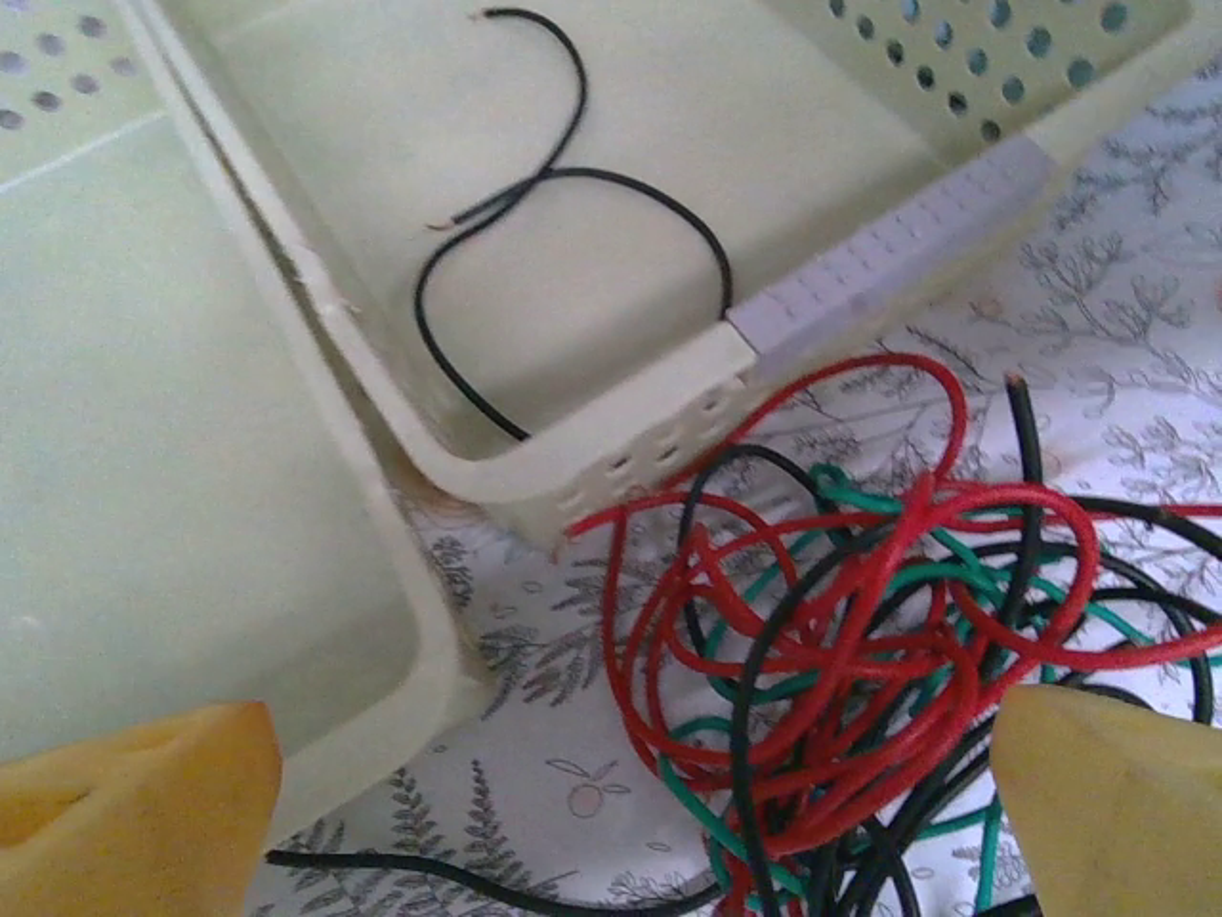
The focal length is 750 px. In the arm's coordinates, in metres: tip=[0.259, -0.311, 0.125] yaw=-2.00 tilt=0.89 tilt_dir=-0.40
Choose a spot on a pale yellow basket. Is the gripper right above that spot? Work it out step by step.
Pale yellow basket: at (863, 144)
Spot straight below the gripper: (645, 769)
Offset right in the image ≈ 0.082 m
Offset up in the image ≈ 0.203 m
Image right, in the arm's axes = (cos(yaw), sin(yaw)) = (cos(-2.00), sin(-2.00)) = (-0.416, -0.909)
Image up, in the arm's axes = (-sin(yaw), cos(yaw)) = (0.909, -0.416)
Move = offset right * image right + offset up * image up = 0.082 * (-0.416, -0.909) + 0.203 * (0.909, -0.416) = (0.150, -0.159) m
Target = tip + move = (0.259, -0.311) + (0.150, -0.159) = (0.409, -0.470) m
Distance to move = sqrt(0.150^2 + (-0.159)^2) = 0.219 m
Lined up (within 0.02 m)? 0.219 >= 0.02, so no
